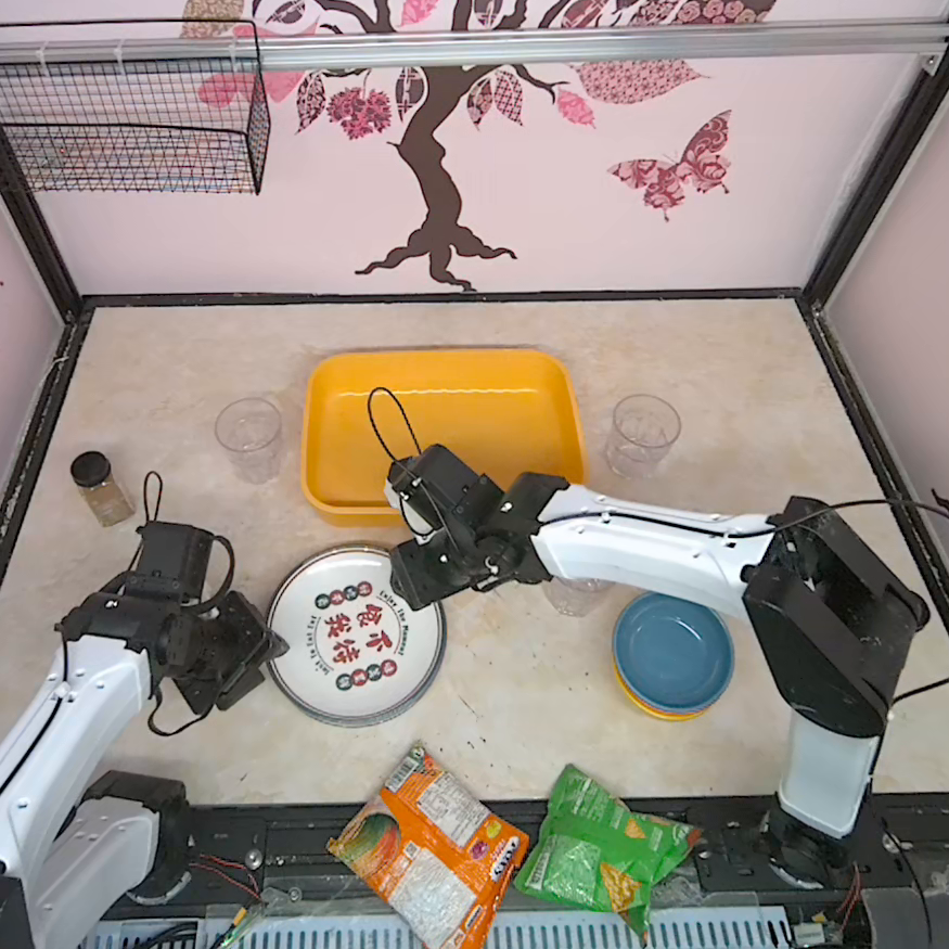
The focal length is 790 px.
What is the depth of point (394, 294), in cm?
126.5
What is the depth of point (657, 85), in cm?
102.1
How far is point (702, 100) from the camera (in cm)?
103.5
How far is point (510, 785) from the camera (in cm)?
80.1
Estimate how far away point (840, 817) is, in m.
0.62
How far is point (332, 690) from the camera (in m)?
0.84
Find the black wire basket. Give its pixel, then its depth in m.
(200, 128), 0.817 m
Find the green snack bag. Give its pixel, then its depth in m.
(593, 850), 0.710 m
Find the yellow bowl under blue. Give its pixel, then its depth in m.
(661, 715), 0.791 m
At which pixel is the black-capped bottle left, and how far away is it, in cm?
(106, 501), 94.0 cm
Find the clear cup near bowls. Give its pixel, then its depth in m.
(575, 598), 0.898 m
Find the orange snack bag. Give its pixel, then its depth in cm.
(436, 854), 73.4 cm
